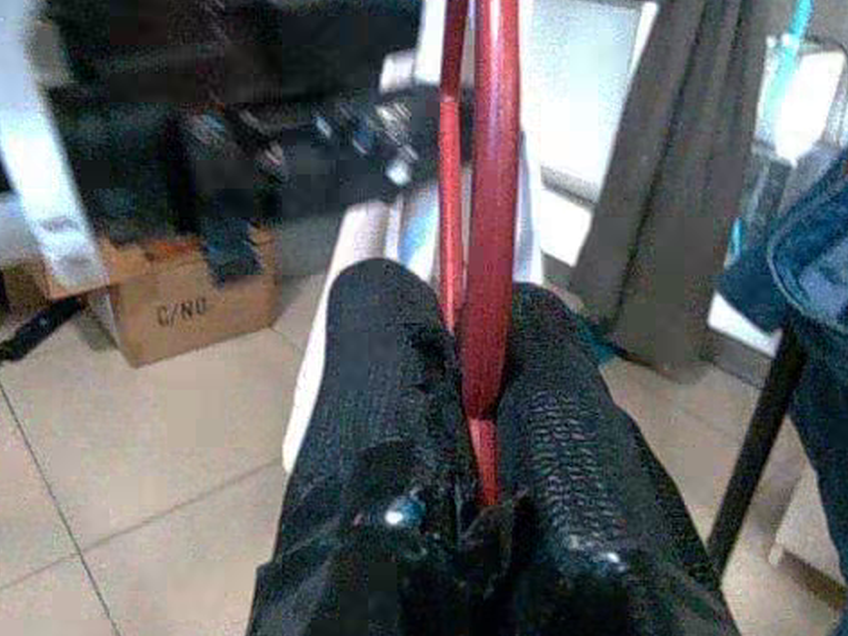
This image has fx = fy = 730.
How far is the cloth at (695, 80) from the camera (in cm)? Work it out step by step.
Physical size ~ 19.4 cm
Edges: (640, 66), (756, 96)
Size in the image = sqrt((756 - 640)**2 + (96 - 66)**2) = 120 px
Depth = focal length * physical size / size in the image = 730 * 19.4 / 120 = 118.0 cm
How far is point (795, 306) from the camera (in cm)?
49.0
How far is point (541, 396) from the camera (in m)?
0.069
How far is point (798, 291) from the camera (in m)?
0.515
